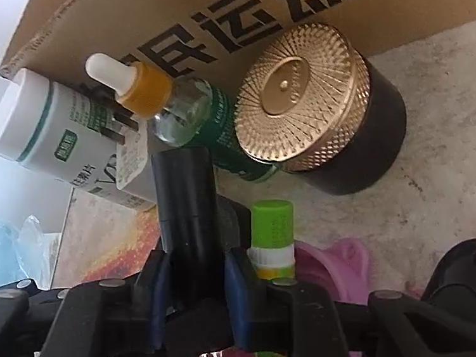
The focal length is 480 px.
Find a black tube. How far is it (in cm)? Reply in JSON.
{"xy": [184, 173], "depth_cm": 15.1}
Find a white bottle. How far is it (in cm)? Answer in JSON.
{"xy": [46, 127], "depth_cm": 24.3}
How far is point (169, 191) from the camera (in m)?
0.152
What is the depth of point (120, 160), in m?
0.249
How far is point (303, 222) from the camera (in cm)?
19.9
